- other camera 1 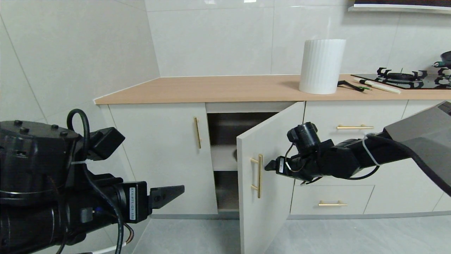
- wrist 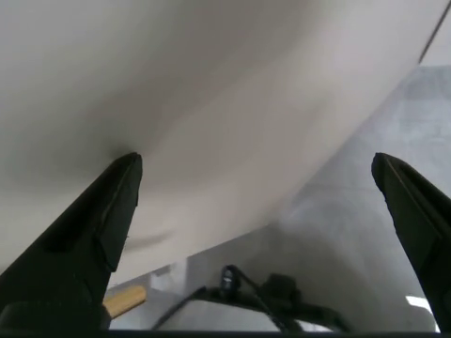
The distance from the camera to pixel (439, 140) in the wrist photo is 623 mm.
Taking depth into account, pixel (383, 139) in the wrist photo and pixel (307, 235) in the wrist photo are 276 mm apart.
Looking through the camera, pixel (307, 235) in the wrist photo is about 714 mm away.
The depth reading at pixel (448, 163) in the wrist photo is 617 mm.
